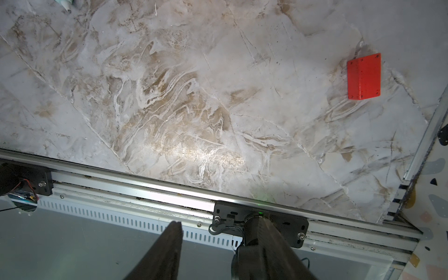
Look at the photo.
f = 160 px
is the gripper right of the red plastic block
Write 1 for yes and 0 for no. 0
Give the vertical distance between the gripper's pointing direction and the red plastic block in the hand-mounted camera view. Give it in cm. 7.3 cm up
How far ahead of the fingertips, in the direction they point, is the red plastic block (cm)? 19.0 cm
